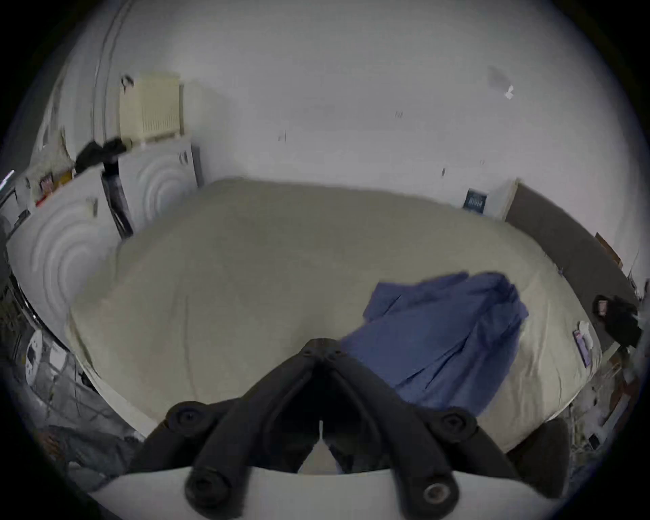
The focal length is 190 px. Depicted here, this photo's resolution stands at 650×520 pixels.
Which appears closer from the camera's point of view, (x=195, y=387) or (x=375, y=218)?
(x=195, y=387)

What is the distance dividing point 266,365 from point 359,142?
1.091m

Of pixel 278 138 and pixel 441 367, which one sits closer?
pixel 441 367

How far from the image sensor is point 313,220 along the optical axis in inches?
24.32

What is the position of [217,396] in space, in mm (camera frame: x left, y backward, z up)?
(154, -200, -193)

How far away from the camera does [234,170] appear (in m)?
1.081

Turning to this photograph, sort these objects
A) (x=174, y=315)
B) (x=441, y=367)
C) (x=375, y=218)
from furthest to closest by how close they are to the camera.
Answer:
(x=375, y=218) → (x=174, y=315) → (x=441, y=367)

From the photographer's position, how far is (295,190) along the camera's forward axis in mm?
890

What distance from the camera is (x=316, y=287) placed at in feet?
1.259

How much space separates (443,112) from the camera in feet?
2.383

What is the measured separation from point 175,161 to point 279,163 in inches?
24.99

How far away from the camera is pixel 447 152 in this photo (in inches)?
34.03

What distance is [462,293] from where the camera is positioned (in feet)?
1.148

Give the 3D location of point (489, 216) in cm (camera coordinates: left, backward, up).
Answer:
(-117.4, -102.7, 32.1)

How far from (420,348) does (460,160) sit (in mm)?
1167

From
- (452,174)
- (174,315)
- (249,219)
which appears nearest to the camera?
(174,315)

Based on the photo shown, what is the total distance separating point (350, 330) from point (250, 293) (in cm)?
20.5

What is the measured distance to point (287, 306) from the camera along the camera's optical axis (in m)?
0.342

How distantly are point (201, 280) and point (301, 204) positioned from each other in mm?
478

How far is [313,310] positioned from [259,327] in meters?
0.101

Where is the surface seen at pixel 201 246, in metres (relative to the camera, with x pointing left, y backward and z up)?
(0.348, -0.467, 0.039)

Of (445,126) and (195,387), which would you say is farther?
(445,126)

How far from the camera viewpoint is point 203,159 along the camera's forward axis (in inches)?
40.90
